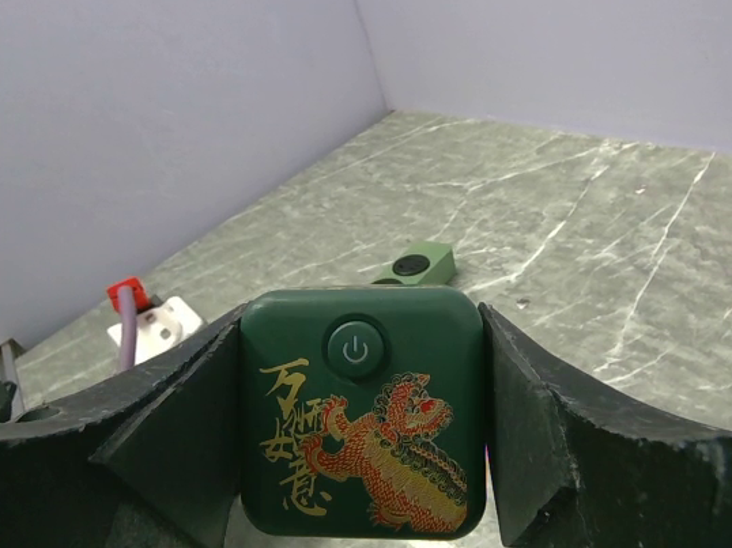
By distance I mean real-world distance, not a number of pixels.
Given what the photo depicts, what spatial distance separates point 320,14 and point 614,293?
0.67 metres

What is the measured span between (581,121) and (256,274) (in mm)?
456

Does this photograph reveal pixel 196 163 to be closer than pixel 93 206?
No

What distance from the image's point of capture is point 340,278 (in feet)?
1.98

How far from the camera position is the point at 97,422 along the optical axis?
0.07 m

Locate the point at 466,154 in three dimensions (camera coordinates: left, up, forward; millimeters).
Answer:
(-139, 166, 733)

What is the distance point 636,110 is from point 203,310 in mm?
561

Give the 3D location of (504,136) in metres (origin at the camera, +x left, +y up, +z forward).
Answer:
(-0.193, 0.192, 0.735)

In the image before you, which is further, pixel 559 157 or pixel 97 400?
pixel 559 157

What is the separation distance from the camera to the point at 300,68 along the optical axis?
87.3cm

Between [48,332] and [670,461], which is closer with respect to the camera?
[670,461]

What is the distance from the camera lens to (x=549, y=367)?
97mm

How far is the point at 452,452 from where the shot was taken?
116 millimetres

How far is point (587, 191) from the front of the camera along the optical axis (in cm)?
57.3

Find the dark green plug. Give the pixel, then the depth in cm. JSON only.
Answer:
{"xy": [363, 465], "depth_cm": 11.8}

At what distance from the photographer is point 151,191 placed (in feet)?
2.62

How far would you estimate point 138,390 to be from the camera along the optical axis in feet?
0.29

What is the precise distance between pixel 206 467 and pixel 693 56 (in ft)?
1.97
